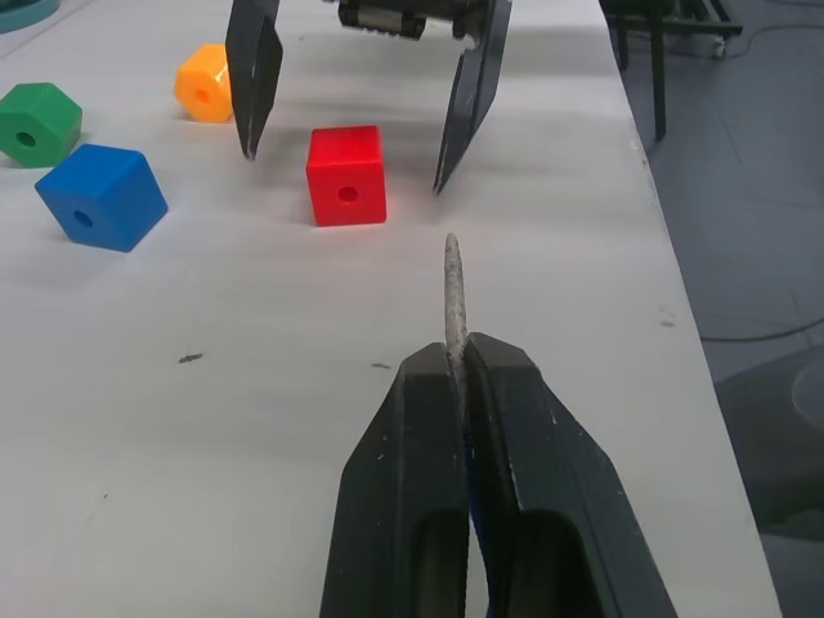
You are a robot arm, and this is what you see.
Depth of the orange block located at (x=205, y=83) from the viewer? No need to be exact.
I'd estimate 248 mm.
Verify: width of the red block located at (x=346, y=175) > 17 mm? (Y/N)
Y.
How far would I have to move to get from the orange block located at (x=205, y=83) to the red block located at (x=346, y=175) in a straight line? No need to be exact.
Around 114 mm.
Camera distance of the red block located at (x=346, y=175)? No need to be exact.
I'd estimate 191 mm.
